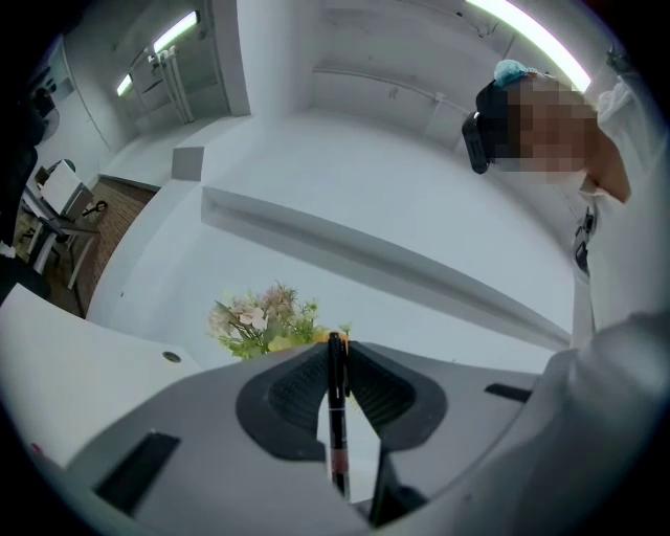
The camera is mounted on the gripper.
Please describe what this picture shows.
A wide-angle view of a white-walled room shows a dark, pen-like object at the gripper, a bunch of pink and white flowers behind it, a person with a blurred face at the upper right, and furniture on a brown floor at the left.
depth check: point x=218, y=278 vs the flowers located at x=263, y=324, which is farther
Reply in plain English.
Between point x=218, y=278 and the flowers located at x=263, y=324, the object deeper in the scene is point x=218, y=278.
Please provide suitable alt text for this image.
Fisheye gripper view of a slim dark object in front of pale flowers in a white room, with a person whose face is blurred at the right.
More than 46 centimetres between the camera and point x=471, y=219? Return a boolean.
True
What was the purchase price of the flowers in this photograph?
The price of the flowers cannot be determined from the photograph.
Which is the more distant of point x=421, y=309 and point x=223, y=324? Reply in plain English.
When point x=421, y=309 and point x=223, y=324 are compared by camera distance, the farther is point x=421, y=309.
